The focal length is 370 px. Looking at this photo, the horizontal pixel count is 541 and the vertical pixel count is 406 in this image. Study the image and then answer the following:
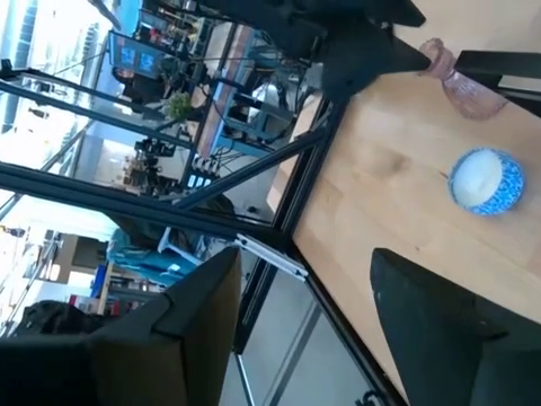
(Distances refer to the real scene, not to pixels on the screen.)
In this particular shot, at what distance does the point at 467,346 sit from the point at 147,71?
3.06m

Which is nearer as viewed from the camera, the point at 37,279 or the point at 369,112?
the point at 369,112

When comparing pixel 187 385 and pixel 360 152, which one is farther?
pixel 360 152

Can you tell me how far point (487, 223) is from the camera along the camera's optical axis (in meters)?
0.35

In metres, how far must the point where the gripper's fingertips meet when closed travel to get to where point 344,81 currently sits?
0.26

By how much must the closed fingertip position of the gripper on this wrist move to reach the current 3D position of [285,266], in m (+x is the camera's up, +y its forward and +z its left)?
(-0.093, 0.537, -0.015)

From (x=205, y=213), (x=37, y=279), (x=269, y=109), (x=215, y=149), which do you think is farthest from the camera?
(x=37, y=279)

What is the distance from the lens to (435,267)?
0.39 m

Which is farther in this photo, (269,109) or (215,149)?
(269,109)

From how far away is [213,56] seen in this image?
2.05m

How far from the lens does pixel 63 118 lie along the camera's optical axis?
4039 millimetres

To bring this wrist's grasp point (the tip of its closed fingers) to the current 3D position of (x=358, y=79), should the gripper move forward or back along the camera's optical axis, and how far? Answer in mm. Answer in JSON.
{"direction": "forward", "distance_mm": 212}

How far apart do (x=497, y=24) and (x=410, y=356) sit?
447mm

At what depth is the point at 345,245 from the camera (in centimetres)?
55.5

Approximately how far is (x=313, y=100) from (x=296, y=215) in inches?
9.33

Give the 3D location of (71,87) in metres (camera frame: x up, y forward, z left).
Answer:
(0.814, 2.590, 1.399)

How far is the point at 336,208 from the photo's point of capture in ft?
1.98

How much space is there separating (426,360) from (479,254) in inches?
12.72

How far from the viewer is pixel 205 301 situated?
0.238 feet

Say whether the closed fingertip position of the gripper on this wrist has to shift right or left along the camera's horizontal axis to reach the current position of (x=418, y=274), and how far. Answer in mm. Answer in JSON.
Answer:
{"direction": "right", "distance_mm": 22}

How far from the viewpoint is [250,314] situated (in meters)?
0.78

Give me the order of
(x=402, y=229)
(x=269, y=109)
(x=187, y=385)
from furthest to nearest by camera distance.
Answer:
1. (x=269, y=109)
2. (x=402, y=229)
3. (x=187, y=385)

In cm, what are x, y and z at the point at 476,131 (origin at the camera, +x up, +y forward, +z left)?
(7.7, 38.8, -22.1)

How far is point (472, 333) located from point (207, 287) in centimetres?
5.1

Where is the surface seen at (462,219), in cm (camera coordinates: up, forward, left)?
(-1.7, 37.7, -20.1)

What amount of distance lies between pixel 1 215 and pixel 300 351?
15.004 ft

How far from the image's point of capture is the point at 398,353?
8.8cm
